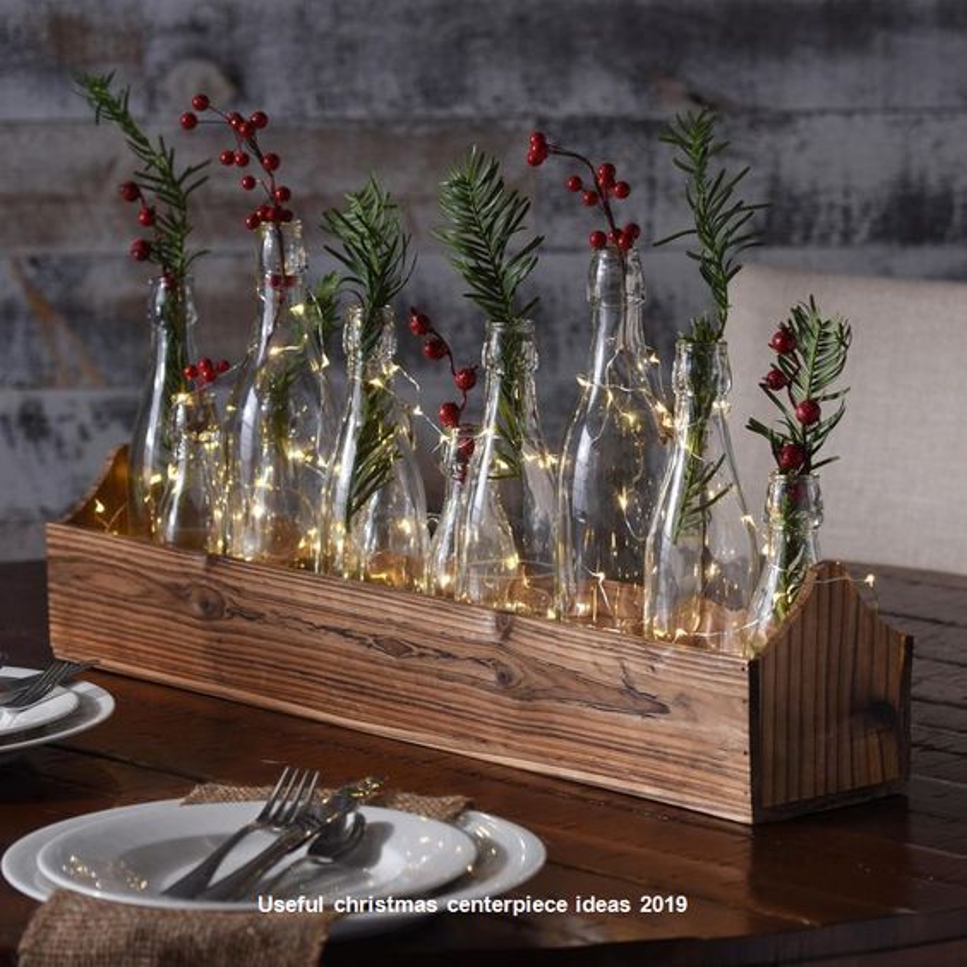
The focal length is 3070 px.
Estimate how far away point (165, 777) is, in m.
1.814
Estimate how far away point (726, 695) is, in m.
1.737
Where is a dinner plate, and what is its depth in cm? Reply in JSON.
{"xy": [479, 883], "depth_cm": 158.5}
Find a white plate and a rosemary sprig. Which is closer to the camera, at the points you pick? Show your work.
White plate: at (199, 828), depth ≈ 164.6 cm
Rosemary sprig: at (374, 292), depth ≈ 199.9 cm
Comparison: 164.6 < 199.9
Closer: white plate
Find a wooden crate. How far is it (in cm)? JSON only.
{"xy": [501, 671], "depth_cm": 186.7}
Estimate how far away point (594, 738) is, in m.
1.817
